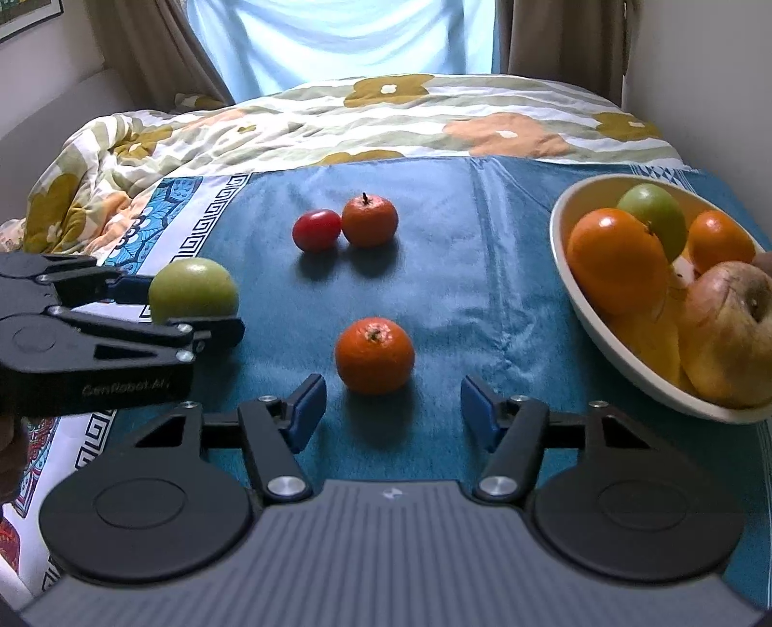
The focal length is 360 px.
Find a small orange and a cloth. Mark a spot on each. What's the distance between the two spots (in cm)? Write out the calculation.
Small orange: pixel (374, 351), depth ≈ 15.6 cm
Cloth: pixel (467, 277), depth ≈ 21.6 cm
Gap in the image plane ≈ 6.5 cm
Depth gap = 21.6 − 15.6 = 6.0 cm
Distance = √(gap in the image plane² + depth gap²) = √(6.5² + 6.0²) = 8.8 cm
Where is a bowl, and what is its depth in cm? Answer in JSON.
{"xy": [596, 192], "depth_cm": 22.0}
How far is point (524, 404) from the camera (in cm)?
9.2
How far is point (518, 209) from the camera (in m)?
0.257
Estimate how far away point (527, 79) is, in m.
0.978
